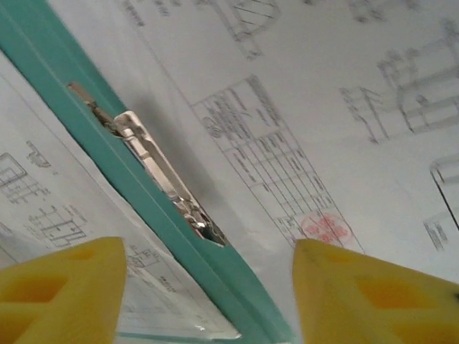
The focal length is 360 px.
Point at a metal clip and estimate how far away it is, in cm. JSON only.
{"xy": [125, 126], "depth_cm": 16.8}
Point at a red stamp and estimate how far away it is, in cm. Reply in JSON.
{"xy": [325, 227], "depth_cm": 17.6}
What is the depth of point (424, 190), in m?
0.145
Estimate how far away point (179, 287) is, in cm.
26.2
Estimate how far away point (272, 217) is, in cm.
18.5
